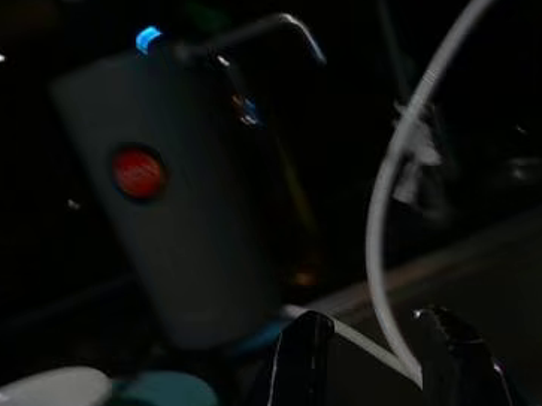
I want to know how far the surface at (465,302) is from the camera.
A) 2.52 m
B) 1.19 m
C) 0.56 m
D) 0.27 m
C
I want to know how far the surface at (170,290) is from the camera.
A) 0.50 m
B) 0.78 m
A
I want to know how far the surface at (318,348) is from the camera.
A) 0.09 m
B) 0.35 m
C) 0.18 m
A
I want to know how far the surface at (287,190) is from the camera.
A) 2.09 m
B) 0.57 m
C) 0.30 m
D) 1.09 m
B
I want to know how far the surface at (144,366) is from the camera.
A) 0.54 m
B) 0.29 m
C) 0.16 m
A
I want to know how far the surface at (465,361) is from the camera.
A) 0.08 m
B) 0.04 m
A
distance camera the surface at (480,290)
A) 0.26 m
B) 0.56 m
B
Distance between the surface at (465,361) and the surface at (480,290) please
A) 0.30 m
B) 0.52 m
B
